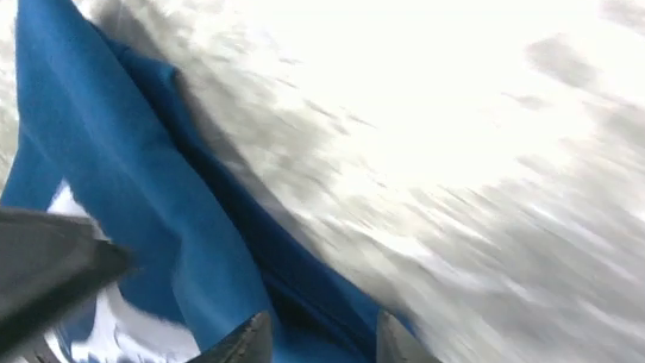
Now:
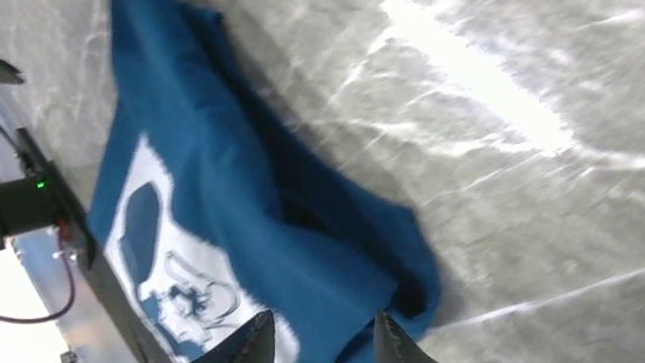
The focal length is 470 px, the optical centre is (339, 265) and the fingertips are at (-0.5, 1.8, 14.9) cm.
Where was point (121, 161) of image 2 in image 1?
[33, 204]
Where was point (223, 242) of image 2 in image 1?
[191, 325]
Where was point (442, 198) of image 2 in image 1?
[445, 314]
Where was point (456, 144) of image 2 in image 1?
[465, 274]
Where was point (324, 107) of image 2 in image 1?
[312, 201]
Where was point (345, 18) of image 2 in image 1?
[349, 128]
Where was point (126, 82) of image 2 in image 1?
[36, 121]
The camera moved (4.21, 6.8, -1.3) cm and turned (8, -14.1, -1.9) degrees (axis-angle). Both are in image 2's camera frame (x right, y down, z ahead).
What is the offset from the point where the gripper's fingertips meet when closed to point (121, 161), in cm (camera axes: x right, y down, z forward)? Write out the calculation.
In image 1: (33, 204)
Lens distortion: small
Corrected for the turn = (33, 204) rotated by (-8, 14.1, 1.9) degrees = (180, 266)
Parallax in y = 266 - 161 = 105 px
Pixels from centre = 266 - 265 = 1 px
Depth = (focal length · move down - pixels from centre · move ahead) / parallax = (470 · 6.8 - 1 · (-1.3)) / 105 = (3196 - (-1.3)) / 105 = 3197.3 / 105 = 30.5 cm
Right of the camera = (x - centre x) · depth / focal length = (121 - 339) · 30.5 / 470 = -14.1 cm
Down from the camera = (y - centre y) · depth / focal length = (161 - 265) · 30.5 / 470 = -6.7 cm
Offset = (right, down, depth) - fingertips = (-14.1, -6.7, 30.5) - (-0.5, 1.8, 14.9) = (-13.6, -8.5, 15.6) cm
Between the fingers? no
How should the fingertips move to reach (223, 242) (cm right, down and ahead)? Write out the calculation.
In image 1: (191, 325)
Lens distortion: small
Corrected for the turn = (191, 325) rotated by (-8, 14.1, 1.9) degrees = (306, 386)
Parallax in y = 386 - 242 = 144 px
Pixels from centre = 386 - 265 = 121 px
Depth = (focal length · move down - pixels from centre · move ahead) / parallax = (470 · 6.8 - 121 · (-1.3)) / 144 = (3196 - (-157.3)) / 144 = 3353.3 / 144 = 23.3 cm
Right of the camera = (x - centre x) · depth / focal length = (223 - 339) · 23.3 / 470 = -5.8 cm
Down from the camera = (y - centre y) · depth / focal length = (242 - 265) · 23.3 / 470 = -1.1 cm
Offset = (right, down, depth) - fingertips = (-5.8, -1.1, 23.3) - (-0.5, 1.8, 14.9) = (-5.3, -2.9, 8.4) cm
Between the fingers? no
